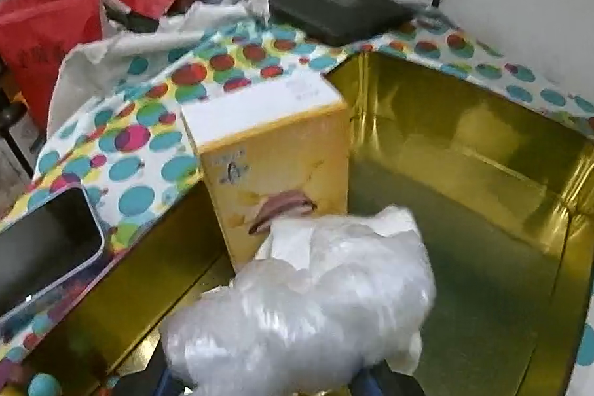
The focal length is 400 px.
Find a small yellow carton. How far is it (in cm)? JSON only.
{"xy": [272, 145], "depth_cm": 12.5}
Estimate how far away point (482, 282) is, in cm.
17.6
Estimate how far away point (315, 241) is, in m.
0.130
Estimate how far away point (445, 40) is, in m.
0.313
